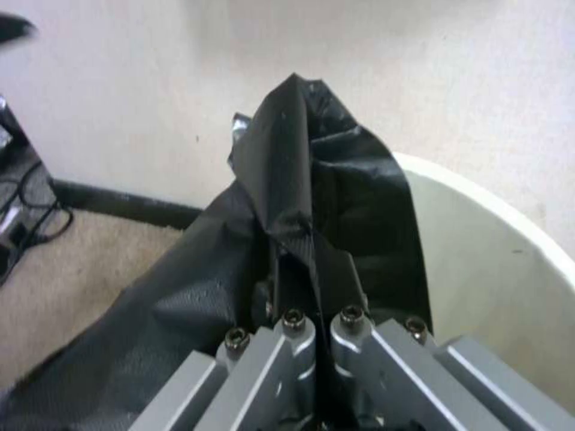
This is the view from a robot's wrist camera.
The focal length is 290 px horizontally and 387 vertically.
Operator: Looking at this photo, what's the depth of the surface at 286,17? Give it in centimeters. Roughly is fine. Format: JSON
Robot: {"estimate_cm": 30}
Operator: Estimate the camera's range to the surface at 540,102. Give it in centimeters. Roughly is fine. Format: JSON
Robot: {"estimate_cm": 29}
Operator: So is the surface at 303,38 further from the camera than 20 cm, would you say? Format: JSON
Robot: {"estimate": true}
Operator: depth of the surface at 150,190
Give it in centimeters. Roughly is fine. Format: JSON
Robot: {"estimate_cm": 52}
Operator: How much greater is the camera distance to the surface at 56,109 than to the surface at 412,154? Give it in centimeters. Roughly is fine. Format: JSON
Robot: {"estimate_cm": 10}
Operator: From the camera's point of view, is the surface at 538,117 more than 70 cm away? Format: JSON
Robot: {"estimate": false}
